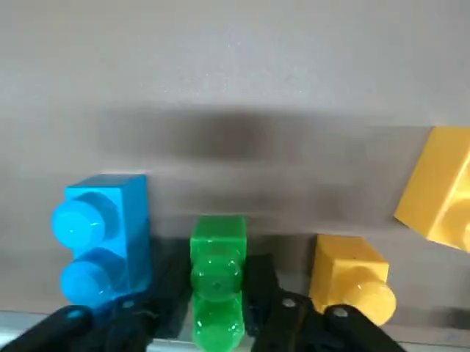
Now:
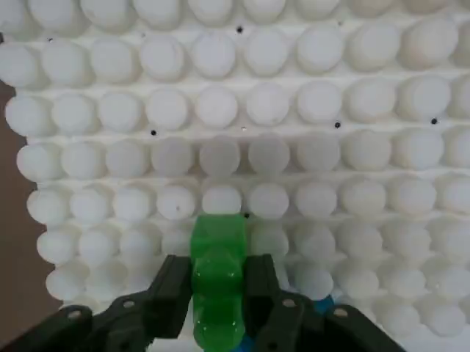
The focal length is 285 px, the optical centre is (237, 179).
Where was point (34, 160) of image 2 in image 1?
out of view
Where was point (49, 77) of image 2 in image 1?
out of view
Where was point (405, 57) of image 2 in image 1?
out of view
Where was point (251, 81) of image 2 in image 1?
out of view
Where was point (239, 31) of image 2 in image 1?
out of view
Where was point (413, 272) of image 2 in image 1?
out of view
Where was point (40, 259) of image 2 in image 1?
out of view
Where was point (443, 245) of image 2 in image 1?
out of view
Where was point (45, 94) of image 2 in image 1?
out of view
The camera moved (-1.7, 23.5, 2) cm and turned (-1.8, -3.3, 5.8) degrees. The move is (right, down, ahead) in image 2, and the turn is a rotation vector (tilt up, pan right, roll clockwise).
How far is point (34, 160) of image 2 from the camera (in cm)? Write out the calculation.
Match in image 1: out of view, so can't triangulate
Depth ≈ 19.0 cm
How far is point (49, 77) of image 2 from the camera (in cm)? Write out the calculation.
Match in image 1: out of view, so can't triangulate
Depth ≈ 17.8 cm
